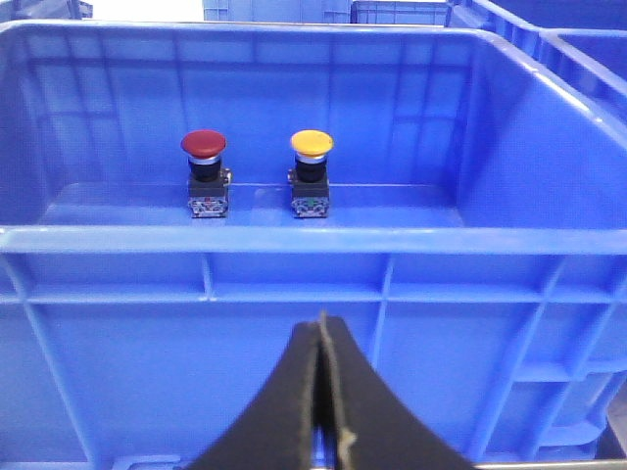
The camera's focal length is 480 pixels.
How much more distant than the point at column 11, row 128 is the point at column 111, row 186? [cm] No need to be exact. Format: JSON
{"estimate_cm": 8}

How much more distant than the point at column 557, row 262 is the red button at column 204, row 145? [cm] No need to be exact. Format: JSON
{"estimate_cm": 22}

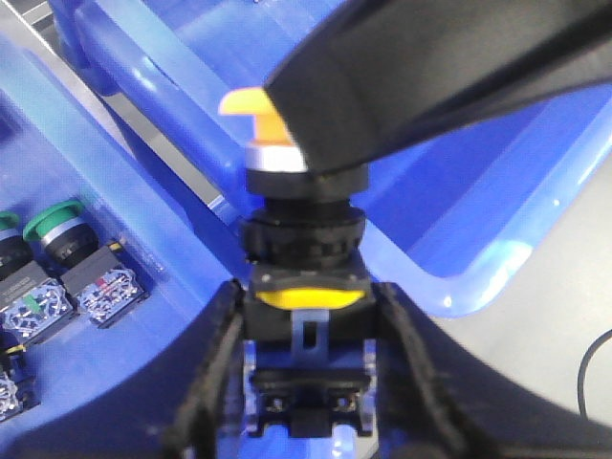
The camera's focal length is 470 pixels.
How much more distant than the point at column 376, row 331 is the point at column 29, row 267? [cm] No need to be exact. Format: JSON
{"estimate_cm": 17}

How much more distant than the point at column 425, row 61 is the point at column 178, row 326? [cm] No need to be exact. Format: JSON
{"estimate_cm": 23}

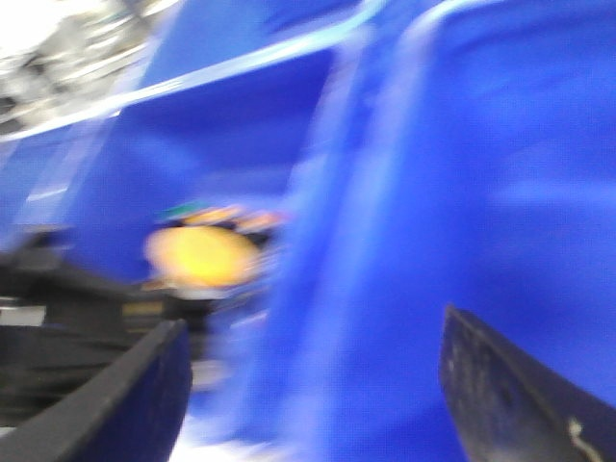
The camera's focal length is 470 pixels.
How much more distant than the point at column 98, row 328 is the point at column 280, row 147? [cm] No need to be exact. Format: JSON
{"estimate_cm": 31}

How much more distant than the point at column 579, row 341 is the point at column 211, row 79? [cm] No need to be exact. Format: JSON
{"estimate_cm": 19}

